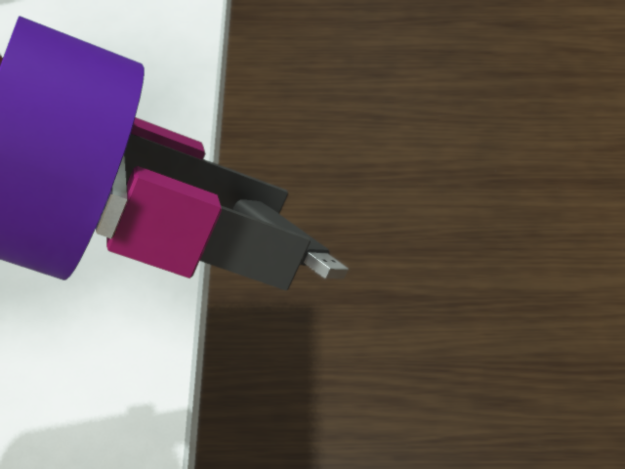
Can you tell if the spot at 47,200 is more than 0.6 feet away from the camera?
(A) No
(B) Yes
(B)

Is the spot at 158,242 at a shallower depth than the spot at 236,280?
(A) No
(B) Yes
(B)

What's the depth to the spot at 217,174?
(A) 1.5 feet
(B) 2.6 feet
(A)

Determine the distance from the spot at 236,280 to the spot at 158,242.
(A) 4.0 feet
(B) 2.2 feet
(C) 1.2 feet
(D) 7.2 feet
(A)

